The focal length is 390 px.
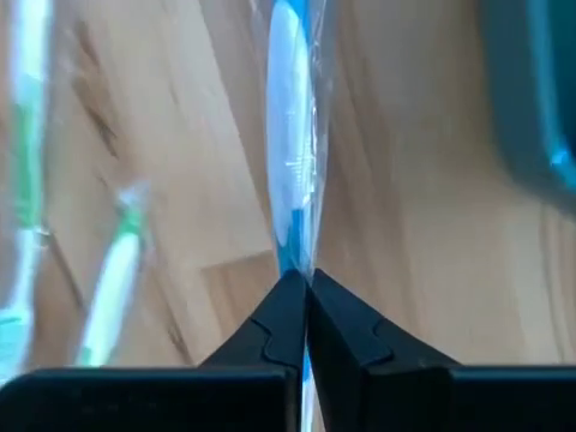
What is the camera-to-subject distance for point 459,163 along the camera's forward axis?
143 mm

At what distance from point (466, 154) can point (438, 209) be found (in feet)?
0.07

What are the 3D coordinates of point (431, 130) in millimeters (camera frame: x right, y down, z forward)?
(51, -31, 141)

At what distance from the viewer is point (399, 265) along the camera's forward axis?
151 mm

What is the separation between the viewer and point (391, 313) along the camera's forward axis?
0.15 metres

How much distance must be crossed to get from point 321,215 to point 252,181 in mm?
29

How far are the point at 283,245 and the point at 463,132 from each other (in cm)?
8.2

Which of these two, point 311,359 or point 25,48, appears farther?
point 25,48

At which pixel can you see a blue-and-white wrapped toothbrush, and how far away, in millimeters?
(294, 180), 104 millimeters

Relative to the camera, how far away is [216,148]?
0.15 metres

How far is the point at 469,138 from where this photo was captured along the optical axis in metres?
0.14

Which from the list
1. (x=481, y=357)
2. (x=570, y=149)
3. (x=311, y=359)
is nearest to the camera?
(x=311, y=359)

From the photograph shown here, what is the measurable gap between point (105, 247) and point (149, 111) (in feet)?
0.19

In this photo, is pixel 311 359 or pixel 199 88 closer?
pixel 311 359

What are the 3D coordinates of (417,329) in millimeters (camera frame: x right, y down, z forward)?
(51, 45, 155)

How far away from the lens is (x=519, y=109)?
0.14 metres

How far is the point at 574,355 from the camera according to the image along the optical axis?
0.507 ft

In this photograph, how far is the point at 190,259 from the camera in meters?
0.15
